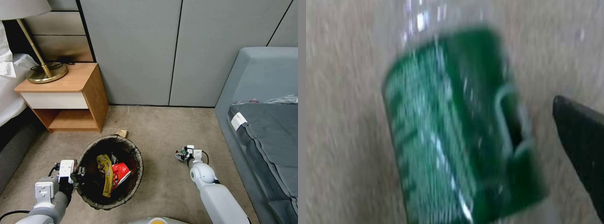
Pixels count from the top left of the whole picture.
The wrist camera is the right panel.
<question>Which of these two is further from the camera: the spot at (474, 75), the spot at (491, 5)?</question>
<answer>spot at (491, 5)</answer>
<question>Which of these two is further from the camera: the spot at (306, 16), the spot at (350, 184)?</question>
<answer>spot at (306, 16)</answer>
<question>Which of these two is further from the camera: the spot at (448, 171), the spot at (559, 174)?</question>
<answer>spot at (559, 174)</answer>
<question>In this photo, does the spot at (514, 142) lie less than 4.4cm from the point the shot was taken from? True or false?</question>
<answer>False.</answer>
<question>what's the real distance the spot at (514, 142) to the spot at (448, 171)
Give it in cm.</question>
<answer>2.2</answer>
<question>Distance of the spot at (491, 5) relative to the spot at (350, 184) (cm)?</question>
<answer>10.6</answer>
